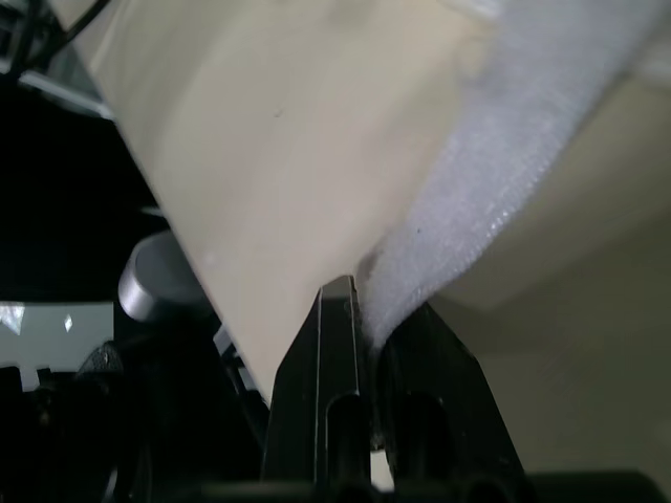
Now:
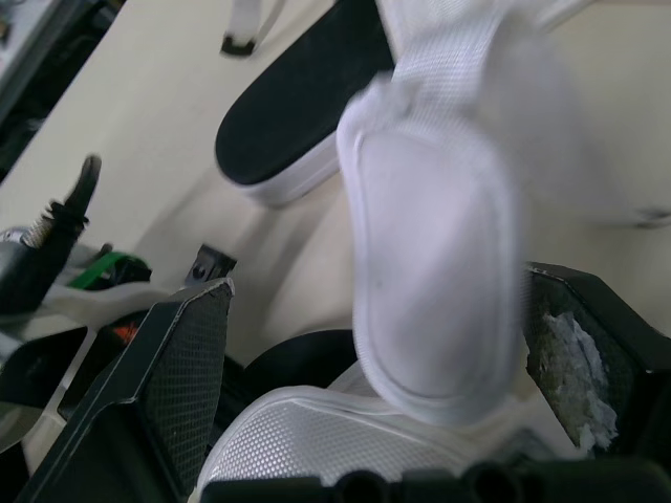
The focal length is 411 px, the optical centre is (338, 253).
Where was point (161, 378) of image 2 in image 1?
on the gripper
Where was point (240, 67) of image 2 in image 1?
out of view
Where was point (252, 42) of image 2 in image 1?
out of view
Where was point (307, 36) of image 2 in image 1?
out of view
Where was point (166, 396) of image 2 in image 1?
on the gripper
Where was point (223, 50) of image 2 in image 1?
out of view
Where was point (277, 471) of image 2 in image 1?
out of view
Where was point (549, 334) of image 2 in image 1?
on the gripper
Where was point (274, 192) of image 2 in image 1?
out of view
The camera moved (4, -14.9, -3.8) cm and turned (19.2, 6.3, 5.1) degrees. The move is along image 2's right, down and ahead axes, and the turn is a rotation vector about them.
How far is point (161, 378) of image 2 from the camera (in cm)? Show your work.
Match in image 1: it moves with the camera, so can't triangulate
Estimated depth ≈ 6.5 cm
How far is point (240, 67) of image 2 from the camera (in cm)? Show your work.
Match in image 1: out of view, so can't triangulate
Estimated depth ≈ 31.2 cm
